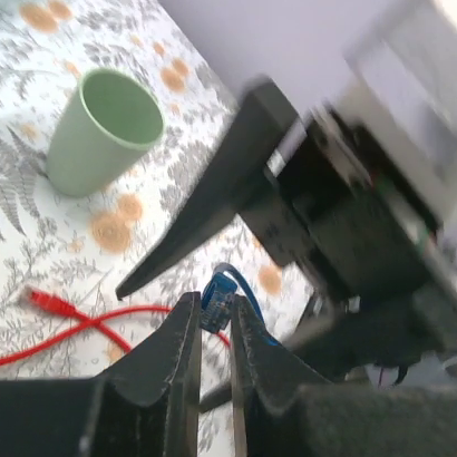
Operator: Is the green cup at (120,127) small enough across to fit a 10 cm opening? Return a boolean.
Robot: True
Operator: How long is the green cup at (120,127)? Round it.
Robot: Around 12 cm
